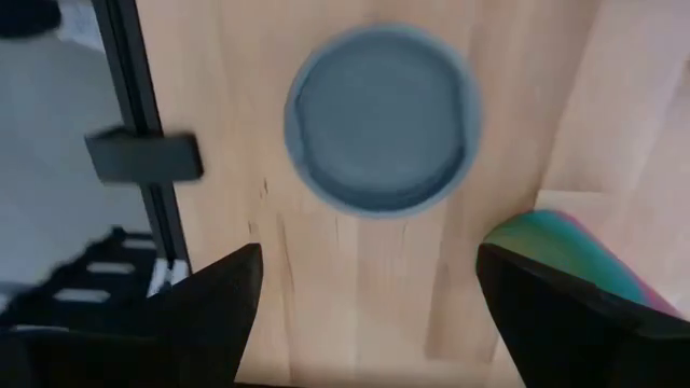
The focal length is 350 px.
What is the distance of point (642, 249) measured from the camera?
0.188m

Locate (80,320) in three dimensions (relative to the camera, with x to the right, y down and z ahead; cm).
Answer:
(-22.7, 10.8, 29.7)

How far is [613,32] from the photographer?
145 mm

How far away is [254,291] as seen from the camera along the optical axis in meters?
0.096

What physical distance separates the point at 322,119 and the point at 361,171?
33 mm

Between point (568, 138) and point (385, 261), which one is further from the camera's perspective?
point (385, 261)

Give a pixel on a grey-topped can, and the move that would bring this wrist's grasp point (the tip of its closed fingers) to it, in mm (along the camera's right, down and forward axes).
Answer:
[383, 119], offset (9, -55, 59)

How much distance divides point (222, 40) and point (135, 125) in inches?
2.51

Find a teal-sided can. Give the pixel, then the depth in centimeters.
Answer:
(571, 260), 14.0 centimeters

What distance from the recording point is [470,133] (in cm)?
16.8

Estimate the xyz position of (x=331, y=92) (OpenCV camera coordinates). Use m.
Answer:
(-0.005, -0.049, 0.164)

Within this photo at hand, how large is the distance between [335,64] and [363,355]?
0.190 metres

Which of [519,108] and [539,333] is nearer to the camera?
[539,333]

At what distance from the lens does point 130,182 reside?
0.605 feet

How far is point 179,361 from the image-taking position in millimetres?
61

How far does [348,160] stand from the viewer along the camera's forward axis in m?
0.178

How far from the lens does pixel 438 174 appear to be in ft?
0.580

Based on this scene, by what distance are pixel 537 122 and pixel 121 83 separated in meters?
0.202

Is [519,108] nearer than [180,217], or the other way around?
[519,108]
